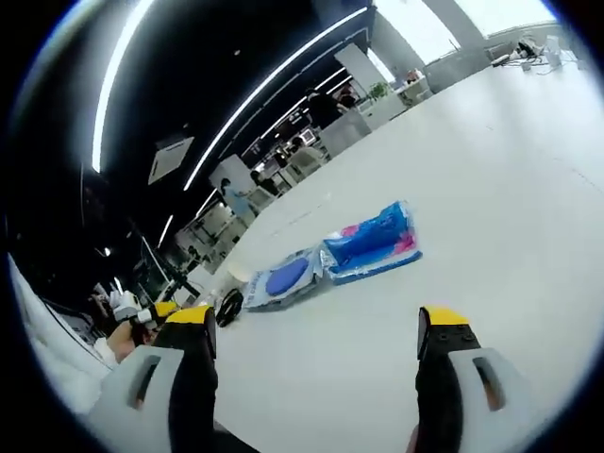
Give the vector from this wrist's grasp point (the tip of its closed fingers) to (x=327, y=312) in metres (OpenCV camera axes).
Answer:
(0.006, 0.060, 0.101)

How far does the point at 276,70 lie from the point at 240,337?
4.484 meters

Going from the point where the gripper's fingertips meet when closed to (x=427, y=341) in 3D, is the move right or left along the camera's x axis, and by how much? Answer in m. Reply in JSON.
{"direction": "right", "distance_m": 0.039}

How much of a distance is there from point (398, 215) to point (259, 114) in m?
6.018

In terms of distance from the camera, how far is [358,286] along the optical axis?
230mm

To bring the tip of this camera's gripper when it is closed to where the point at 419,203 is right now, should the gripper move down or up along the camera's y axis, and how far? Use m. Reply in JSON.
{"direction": "up", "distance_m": 0.080}

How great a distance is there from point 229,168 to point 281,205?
509.9 cm

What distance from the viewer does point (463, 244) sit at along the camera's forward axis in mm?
158

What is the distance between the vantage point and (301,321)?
244mm

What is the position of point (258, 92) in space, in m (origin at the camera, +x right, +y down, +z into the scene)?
(-1.177, -2.750, 3.527)

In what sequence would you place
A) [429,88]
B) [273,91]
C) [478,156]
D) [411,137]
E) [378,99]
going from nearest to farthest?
[478,156] → [411,137] → [429,88] → [378,99] → [273,91]

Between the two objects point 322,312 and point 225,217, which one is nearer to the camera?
point 322,312

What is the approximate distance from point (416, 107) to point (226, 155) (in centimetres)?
579.4

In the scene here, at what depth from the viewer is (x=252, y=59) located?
251.9 centimetres

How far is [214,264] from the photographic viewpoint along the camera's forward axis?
183.09 inches

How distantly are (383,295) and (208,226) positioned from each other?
5.650 meters

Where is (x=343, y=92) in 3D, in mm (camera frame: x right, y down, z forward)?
(898, -3824, 5026)

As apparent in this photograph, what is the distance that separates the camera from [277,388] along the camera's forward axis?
165mm

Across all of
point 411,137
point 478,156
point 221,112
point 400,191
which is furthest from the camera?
point 221,112

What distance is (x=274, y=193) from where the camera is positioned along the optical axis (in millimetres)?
3346

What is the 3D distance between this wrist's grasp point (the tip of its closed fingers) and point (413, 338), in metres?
0.085

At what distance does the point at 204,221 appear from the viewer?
497.3 centimetres

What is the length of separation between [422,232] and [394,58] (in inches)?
225.38

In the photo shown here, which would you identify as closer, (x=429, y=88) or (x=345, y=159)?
(x=345, y=159)

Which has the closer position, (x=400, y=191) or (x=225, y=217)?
(x=400, y=191)

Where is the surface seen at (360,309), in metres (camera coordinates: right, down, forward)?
(0.051, 0.097, 0.199)

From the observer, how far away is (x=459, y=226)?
0.180m
